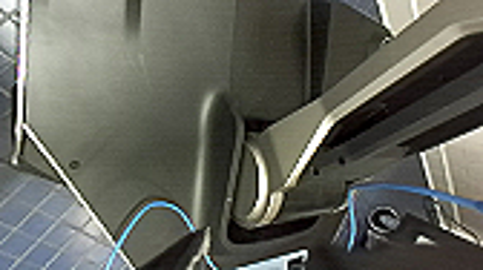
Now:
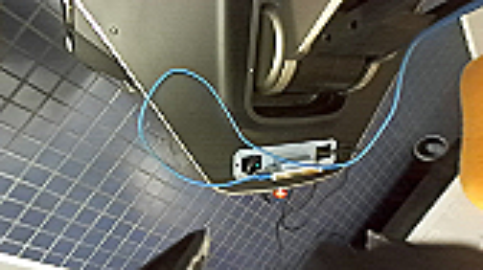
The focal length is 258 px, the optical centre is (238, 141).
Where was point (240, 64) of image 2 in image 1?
[218, 193]
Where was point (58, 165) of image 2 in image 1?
out of view
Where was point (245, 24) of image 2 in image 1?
[226, 153]
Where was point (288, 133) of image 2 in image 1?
[261, 252]
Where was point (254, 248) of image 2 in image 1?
out of view
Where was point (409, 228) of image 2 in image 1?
out of view
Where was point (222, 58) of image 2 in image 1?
[198, 184]
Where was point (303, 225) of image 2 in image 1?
out of view
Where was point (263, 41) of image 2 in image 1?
[244, 176]
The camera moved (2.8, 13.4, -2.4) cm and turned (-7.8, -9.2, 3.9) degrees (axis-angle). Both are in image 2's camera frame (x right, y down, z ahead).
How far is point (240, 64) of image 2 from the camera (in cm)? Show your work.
Same point in image 1: (218, 193)
Lens distortion: small
With the camera's turn undone = (218, 193) rotated by (7.8, 9.2, -3.9) degrees = (262, 157)
Shift in y = 157 - 64 = 93 px
Pixels from centre = 157 - 141 = 16 px
Depth = (focal length * move down - pixels from centre * move ahead) / shift = (258 * 13.4 - 16 * (-2.4)) / 93 = (3457.2 - (-38.4)) / 93 = 3495.6 / 93 = 37.6 cm
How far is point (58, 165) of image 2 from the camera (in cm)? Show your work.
Same point in image 1: out of view, so can't triangulate
Depth: about 62.2 cm
